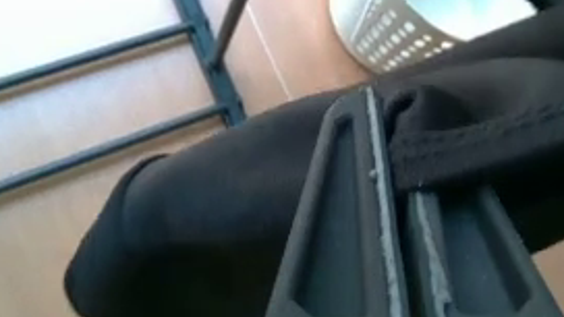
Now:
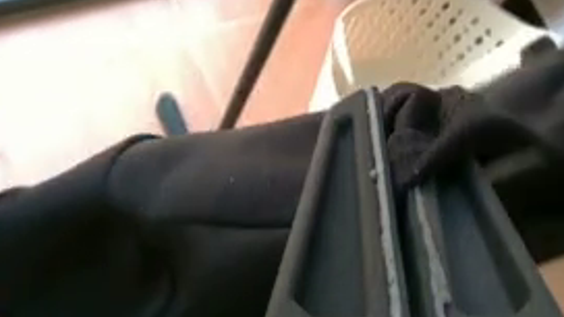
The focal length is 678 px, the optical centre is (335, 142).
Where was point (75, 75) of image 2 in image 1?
out of view
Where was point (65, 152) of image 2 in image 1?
[70, 26]
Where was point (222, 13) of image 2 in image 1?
out of view
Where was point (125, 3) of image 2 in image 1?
out of view
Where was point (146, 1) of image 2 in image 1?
out of view
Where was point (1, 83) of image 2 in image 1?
out of view
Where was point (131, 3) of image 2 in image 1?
out of view
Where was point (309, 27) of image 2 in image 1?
out of view
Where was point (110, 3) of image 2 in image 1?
out of view
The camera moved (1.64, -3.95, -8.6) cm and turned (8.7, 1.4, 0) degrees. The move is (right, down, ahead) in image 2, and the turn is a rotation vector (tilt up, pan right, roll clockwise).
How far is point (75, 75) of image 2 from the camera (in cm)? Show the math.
Match in image 1: out of view, so can't triangulate
Depth ≈ 127.2 cm
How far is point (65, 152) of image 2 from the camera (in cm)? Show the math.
Match in image 1: (70, 26)
Lens distortion: small
Corrected for the turn = (70, 26) rotated by (-8.7, -1.4, 0) degrees = (55, 129)
Disparity in y = 129 - 152 = -23 px
Pixels from centre = 129 - 142 = -13 px
Depth = (focal length × move down - pixels from centre × move ahead) / disparity = (678 × (-3.95) - (-13) × (-8.6)) / (-23) = (-2678.1 - 111.8) / (-23) = -2789.9 / (-23) = 121.3 cm
